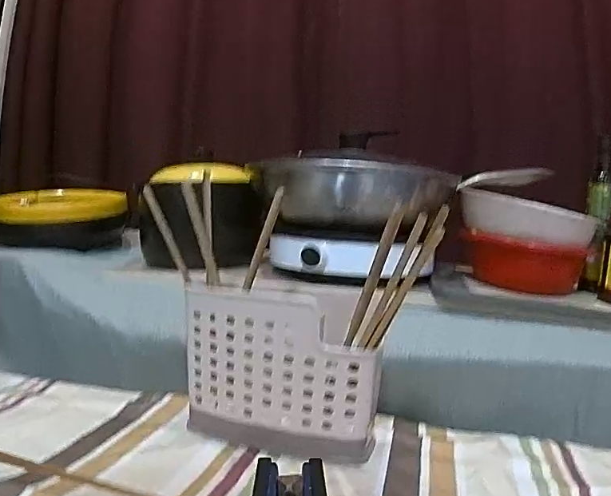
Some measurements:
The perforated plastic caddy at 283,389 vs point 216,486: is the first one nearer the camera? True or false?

False

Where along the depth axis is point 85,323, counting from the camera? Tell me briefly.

666 millimetres, roughly.

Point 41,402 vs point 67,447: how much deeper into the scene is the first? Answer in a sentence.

Depth difference is 101 millimetres.

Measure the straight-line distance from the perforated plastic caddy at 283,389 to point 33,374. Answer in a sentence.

That's roughly 527 millimetres.

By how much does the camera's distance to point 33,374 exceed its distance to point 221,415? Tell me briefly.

Just about 263 millimetres.

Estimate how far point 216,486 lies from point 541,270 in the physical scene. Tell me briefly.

Straight line: 521 millimetres.

